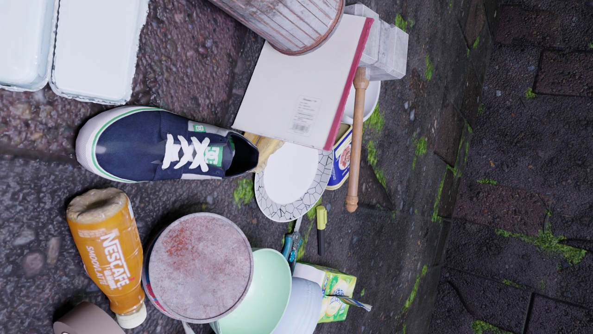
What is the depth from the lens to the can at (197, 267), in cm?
52.7
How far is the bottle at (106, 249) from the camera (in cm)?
45.4
